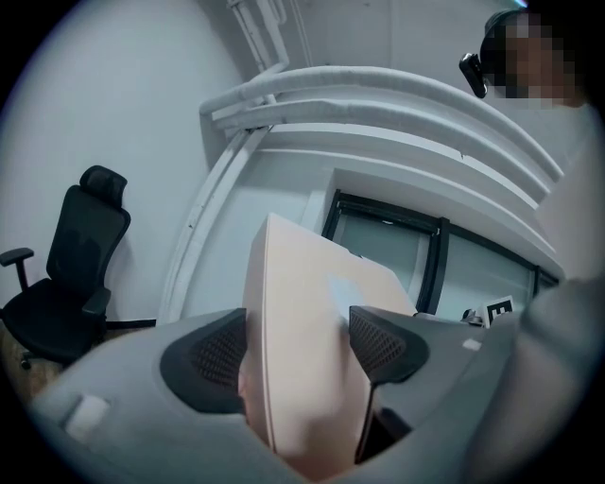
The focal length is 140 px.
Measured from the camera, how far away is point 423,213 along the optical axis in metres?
0.945

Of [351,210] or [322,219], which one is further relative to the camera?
[351,210]

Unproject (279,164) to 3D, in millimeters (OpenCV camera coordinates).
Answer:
(-184, -630, 1085)

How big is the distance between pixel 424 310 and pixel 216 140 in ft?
7.511

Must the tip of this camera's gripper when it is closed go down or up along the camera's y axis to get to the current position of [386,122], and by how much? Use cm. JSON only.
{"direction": "up", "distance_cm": 71.7}

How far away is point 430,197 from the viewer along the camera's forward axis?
0.751m

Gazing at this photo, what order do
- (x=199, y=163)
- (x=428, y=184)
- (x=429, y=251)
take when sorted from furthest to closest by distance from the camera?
(x=199, y=163), (x=429, y=251), (x=428, y=184)

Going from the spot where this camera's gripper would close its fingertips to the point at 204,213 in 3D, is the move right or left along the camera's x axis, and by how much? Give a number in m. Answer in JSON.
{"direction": "left", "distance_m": 0.651}

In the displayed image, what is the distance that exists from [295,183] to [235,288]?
84.4 centimetres

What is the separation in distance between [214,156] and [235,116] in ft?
1.502

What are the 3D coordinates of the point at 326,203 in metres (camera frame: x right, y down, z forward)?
(0.175, -0.258, 0.975)

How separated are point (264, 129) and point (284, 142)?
211 millimetres

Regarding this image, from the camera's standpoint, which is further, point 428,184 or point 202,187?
point 202,187

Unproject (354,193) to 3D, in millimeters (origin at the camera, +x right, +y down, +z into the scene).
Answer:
(439, -396, 1127)

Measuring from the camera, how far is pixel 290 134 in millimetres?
1007

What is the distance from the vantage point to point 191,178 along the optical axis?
3.385ft

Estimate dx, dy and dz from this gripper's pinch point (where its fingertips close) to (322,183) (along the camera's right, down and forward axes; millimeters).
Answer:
(131, -426, 786)

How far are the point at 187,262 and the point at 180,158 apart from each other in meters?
0.872

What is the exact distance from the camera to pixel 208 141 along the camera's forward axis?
40.90 inches

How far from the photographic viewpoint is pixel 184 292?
77.2 cm

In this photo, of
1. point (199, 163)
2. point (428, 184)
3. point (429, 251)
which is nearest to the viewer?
point (428, 184)

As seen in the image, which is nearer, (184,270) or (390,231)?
(184,270)

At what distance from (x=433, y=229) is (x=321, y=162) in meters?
1.013

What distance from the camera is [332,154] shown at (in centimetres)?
98.1

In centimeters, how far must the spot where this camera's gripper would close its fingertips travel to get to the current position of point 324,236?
98.7

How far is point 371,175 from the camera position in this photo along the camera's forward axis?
0.838 meters

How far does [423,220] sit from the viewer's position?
930 millimetres
